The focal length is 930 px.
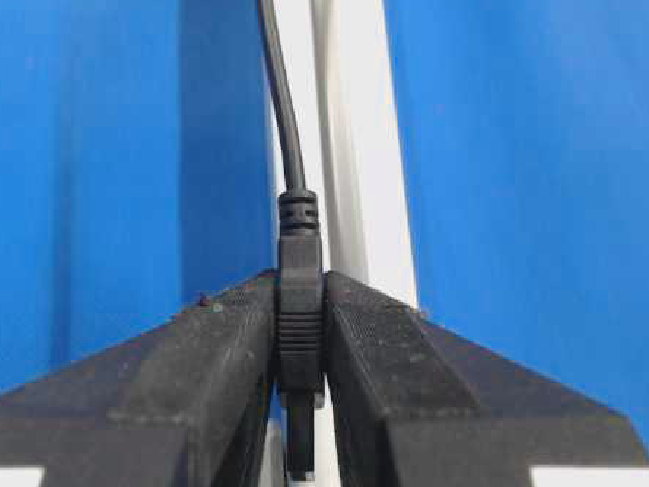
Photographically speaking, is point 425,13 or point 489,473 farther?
point 425,13

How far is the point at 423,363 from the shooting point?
0.313 ft

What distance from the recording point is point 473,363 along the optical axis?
0.095m

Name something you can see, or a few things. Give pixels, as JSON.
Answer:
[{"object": "wire", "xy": [301, 340]}]

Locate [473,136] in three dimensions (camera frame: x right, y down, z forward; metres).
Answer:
(0.041, -0.030, 0.259)

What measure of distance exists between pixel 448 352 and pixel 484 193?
0.508 feet

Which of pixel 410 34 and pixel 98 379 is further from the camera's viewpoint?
pixel 410 34

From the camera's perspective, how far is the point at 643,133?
10.42 inches

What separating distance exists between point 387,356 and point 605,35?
210 millimetres

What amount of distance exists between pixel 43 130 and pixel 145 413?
7.24 inches

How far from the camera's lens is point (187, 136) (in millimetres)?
248

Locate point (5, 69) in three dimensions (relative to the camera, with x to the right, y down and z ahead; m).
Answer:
(-0.087, -0.048, 0.252)

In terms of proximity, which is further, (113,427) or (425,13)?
(425,13)

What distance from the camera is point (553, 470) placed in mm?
68

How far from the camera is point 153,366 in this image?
9.2 centimetres

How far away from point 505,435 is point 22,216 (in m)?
0.185

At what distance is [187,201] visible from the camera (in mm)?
239

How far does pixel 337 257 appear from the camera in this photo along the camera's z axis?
208mm
